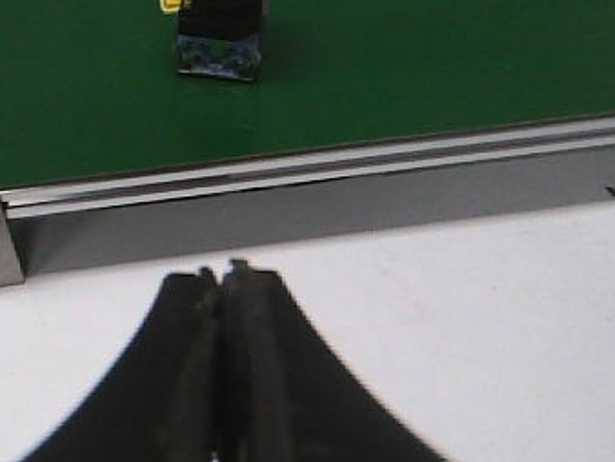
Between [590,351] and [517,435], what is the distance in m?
0.052

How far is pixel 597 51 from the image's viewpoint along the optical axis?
0.396m

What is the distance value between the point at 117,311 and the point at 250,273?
28.7cm

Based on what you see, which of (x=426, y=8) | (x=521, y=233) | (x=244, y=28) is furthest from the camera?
(x=521, y=233)

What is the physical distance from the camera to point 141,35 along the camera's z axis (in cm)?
37.6

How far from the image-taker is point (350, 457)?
0.073m

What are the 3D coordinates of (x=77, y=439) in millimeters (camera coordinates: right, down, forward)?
(-18, 17, 73)

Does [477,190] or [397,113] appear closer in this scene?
[397,113]

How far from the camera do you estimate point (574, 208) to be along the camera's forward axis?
43.9 cm

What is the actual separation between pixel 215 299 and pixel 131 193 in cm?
25.2

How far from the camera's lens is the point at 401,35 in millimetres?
390

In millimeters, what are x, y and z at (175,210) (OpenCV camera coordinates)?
(-61, -9, 416)

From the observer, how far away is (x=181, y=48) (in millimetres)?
357

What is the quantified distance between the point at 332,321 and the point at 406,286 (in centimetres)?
3.8

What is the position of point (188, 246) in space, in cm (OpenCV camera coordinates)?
(-5.4, 0.7, 40.7)

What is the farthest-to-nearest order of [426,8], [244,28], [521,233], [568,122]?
[521,233] > [426,8] > [568,122] > [244,28]

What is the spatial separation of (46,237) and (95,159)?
76 mm

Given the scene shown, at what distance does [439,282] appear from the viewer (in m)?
0.412

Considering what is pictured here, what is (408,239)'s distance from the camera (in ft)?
1.383

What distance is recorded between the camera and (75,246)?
1.314 feet

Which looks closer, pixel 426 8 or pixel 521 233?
pixel 426 8

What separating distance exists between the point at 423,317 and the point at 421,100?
0.095m
